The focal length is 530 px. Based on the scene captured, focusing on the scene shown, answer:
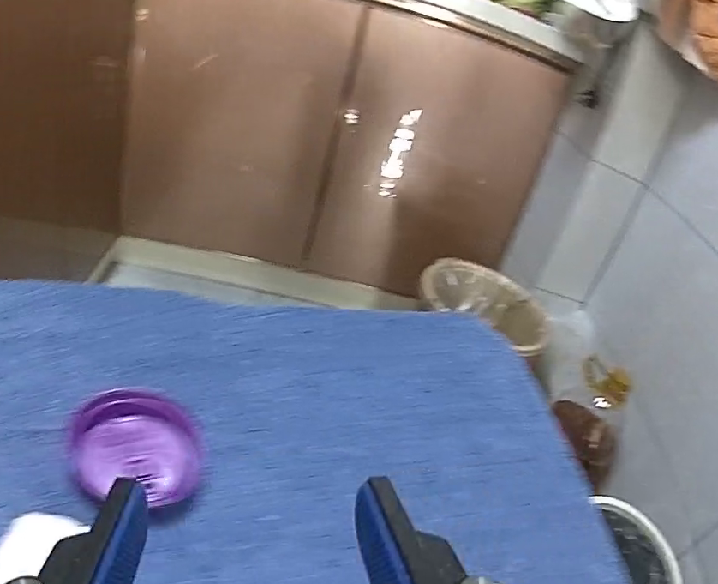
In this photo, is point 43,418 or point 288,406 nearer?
point 43,418

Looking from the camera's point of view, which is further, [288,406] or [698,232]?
[698,232]

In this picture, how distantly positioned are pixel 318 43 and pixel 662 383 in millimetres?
889

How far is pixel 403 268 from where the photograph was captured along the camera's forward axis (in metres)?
1.265

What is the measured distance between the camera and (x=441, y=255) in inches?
49.20

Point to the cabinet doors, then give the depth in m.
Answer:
(389, 151), 1.103 m

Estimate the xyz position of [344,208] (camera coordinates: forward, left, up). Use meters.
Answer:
(1.172, 0.028, 0.186)

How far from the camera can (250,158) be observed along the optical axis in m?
1.096

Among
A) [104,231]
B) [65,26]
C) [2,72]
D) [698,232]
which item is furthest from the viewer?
[104,231]

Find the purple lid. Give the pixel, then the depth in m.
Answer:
[136, 457], 0.292 m

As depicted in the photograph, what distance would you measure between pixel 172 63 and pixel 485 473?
0.965m

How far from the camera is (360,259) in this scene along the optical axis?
4.089 ft

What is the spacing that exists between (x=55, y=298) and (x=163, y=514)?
8.70 inches

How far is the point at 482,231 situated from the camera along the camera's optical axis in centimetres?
121.9

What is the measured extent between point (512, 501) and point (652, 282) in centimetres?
70.9

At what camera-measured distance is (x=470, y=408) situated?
436mm

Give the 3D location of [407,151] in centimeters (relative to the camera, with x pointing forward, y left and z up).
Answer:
(110.4, -11.0, 30.0)

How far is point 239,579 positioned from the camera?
0.843 ft

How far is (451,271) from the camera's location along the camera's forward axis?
3.506 ft
